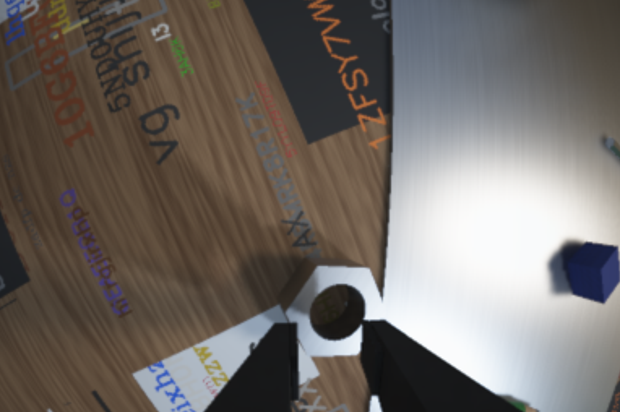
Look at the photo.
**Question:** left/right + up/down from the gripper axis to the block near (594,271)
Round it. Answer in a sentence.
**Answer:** The end effector points straight at the block near (594,271) after shifting 16 centimeters to the right and 0 centimeters up.

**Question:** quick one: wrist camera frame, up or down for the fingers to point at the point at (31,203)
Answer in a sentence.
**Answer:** To point straight at the point at (31,203), the robot's hand shifts in its camera picture up.

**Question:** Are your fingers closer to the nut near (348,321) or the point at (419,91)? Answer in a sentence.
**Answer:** Considering the nut near (348,321) and the point at (419,91), the one nearest the gripper tips turns out to be the nut near (348,321).

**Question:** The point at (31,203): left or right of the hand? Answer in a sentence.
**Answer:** Compared with the jaws, the point at (31,203) is off to the left.

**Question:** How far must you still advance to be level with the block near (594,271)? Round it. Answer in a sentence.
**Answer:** The block near (594,271) lies ahead of the gripper tips, along the gripper axis, by 5 centimeters.

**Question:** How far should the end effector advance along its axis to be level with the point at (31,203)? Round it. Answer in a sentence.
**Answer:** To be level with the point at (31,203), the gripper must still advance 1 centimeter.

